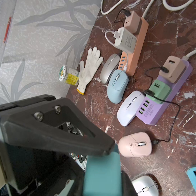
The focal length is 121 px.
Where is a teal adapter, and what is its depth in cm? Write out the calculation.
Location: (101, 186)
Opposite edges: (83, 180), (121, 180)
Size in pixels = 121 - 83 = 38 px
Real size ≈ 2.5 cm
Depth = focal length × real size / size in pixels = 121 × 2.5 / 38 = 8.0 cm
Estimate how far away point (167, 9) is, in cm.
34.1
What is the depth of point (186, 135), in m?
0.27
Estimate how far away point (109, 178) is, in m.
0.08
